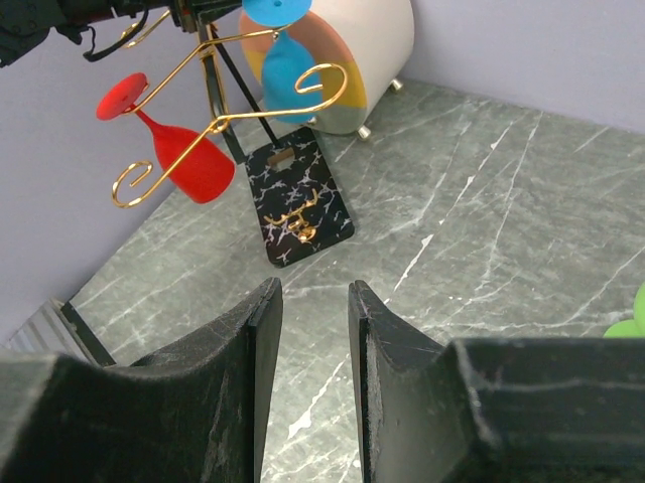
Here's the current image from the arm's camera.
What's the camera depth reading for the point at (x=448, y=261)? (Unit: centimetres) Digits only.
53.5
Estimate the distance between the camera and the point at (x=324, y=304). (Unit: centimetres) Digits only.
56.0
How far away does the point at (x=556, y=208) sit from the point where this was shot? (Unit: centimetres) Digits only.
52.6
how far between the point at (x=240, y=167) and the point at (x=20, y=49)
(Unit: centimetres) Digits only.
42.9
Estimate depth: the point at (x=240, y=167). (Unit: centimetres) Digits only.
76.7
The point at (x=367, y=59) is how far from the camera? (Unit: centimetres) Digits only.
55.8
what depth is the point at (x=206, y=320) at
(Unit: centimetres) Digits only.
60.8
